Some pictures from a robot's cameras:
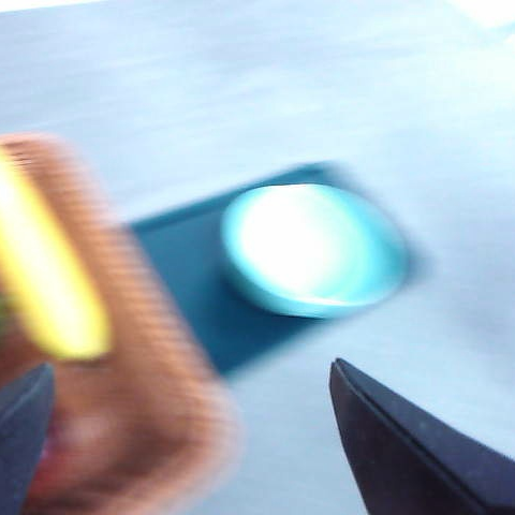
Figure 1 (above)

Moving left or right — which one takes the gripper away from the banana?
right

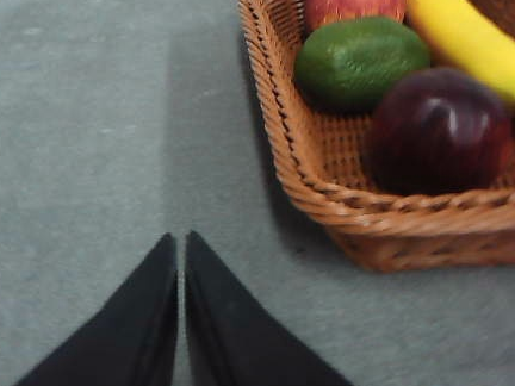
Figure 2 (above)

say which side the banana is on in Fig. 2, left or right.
right

